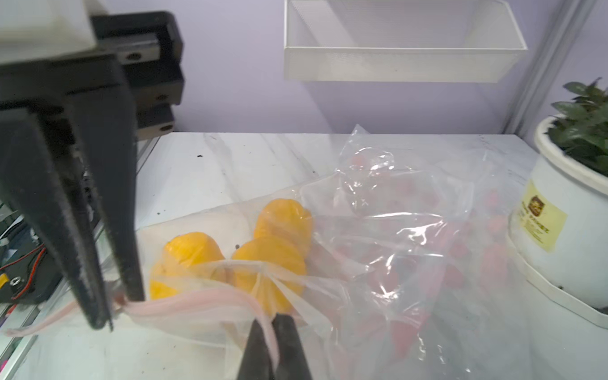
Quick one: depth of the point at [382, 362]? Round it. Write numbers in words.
Thirty centimetres.

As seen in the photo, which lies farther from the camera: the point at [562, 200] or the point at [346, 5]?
The point at [346, 5].

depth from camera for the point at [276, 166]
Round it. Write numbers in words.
Fifty-two centimetres.

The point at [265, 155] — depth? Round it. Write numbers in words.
Fifty-four centimetres.

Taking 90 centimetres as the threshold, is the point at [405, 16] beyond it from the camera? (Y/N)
N.

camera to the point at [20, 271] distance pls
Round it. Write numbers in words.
Thirty-two centimetres.

